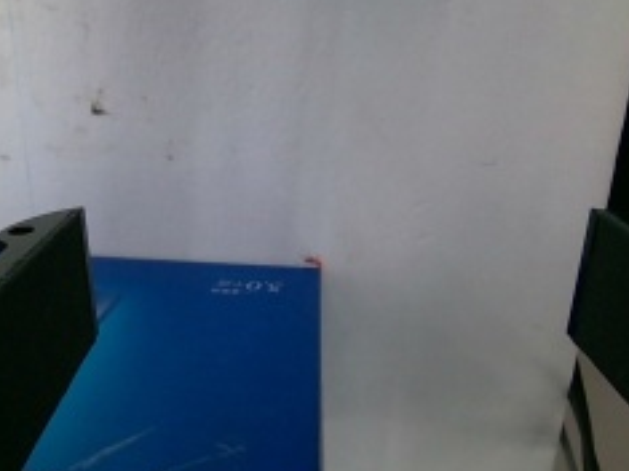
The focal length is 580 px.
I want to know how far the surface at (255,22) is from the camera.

27.2 centimetres.

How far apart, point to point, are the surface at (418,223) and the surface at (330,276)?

5.4 centimetres.

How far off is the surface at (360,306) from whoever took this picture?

31.9 centimetres.

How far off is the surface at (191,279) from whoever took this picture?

28.9 centimetres.

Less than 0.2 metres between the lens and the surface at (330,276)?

Nope.

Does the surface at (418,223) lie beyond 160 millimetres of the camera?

Yep.

